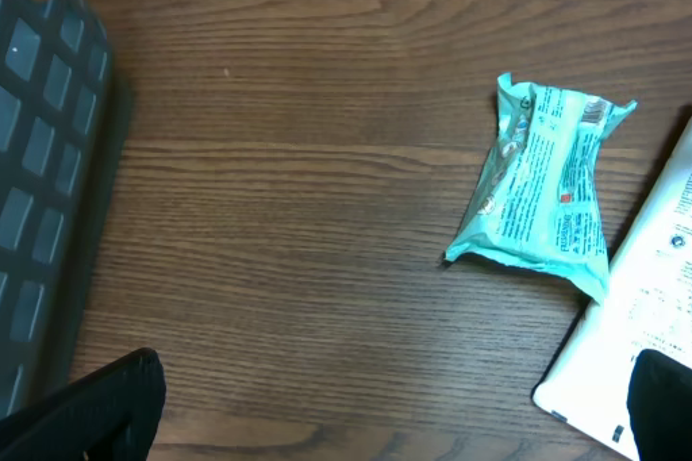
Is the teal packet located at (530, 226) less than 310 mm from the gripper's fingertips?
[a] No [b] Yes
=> [b]
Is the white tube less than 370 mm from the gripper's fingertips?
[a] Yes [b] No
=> [a]
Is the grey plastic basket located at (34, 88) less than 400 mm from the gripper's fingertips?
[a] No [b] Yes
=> [b]
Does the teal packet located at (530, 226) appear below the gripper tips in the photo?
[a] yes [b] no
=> [b]
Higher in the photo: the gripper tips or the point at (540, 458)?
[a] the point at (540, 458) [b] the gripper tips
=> [b]
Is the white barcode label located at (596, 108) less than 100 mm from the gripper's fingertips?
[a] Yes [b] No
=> [b]
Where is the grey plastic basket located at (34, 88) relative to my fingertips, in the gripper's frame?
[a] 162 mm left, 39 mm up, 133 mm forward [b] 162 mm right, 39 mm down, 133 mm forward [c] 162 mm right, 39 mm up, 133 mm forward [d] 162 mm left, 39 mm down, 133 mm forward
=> [a]
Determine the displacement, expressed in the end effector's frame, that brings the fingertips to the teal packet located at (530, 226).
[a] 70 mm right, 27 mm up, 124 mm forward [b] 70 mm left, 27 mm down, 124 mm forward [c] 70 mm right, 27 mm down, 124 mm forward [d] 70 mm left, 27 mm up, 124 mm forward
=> [c]
